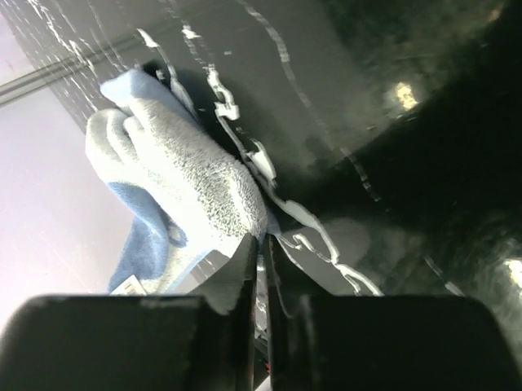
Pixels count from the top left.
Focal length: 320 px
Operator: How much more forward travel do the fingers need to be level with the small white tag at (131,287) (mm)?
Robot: 81 mm from the fingertips.
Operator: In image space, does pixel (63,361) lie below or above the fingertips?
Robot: In the image, pixel (63,361) is below the fingertips.
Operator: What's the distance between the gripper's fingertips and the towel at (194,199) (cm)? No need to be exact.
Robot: roughly 4 cm
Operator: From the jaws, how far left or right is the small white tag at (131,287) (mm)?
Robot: Around 153 mm left.
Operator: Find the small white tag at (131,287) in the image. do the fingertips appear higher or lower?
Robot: In the image, the fingertips appear higher than the small white tag at (131,287).
